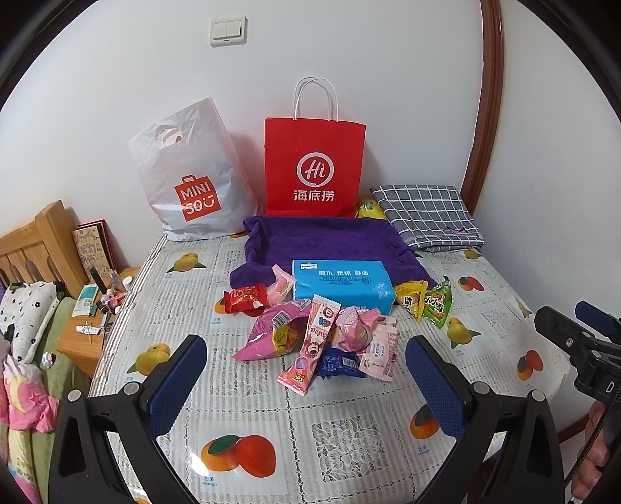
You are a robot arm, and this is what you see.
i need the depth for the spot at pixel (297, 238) Roughly 0.56 m.
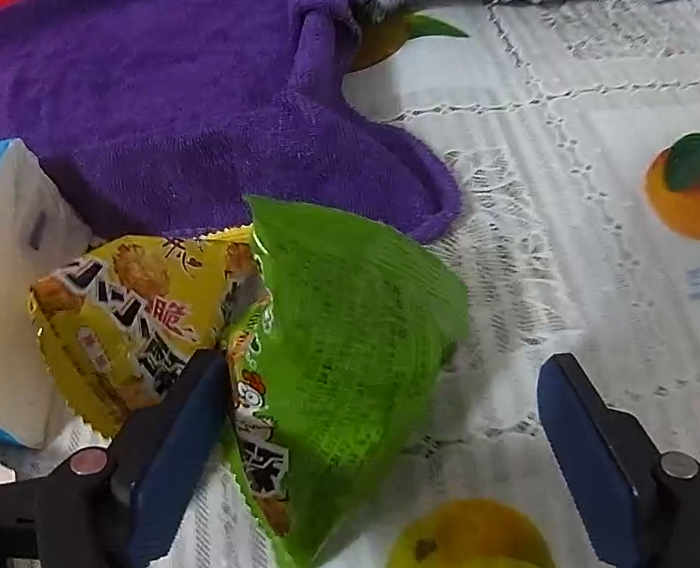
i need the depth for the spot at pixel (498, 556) Roughly 0.11 m.
